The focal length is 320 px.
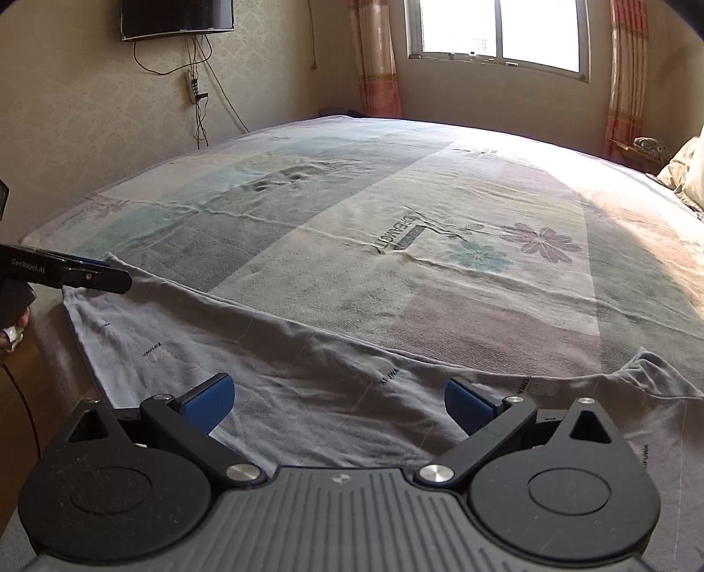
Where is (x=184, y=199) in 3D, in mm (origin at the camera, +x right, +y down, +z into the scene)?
(-297, -194, 553)

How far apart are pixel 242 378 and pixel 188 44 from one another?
79.29 inches

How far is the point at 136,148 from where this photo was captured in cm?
131.4

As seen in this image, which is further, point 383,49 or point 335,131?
point 383,49

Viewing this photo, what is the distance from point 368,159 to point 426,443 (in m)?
0.634

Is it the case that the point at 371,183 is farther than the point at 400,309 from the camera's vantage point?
Yes

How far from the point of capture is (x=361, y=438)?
6.75 inches

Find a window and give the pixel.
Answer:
[497,31]

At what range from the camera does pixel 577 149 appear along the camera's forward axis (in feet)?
5.590

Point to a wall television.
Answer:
[175,17]

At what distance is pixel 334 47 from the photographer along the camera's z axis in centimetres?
210.2

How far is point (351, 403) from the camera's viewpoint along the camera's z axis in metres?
0.190

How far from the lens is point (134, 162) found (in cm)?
133.5

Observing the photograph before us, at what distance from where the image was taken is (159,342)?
242 millimetres

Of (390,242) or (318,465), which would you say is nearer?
(318,465)

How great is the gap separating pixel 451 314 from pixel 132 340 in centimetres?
27.5

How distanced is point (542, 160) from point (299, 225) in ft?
2.462

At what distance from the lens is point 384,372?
0.202m

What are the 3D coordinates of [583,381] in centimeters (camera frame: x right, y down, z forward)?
(15.7, 5.1, 16.4)
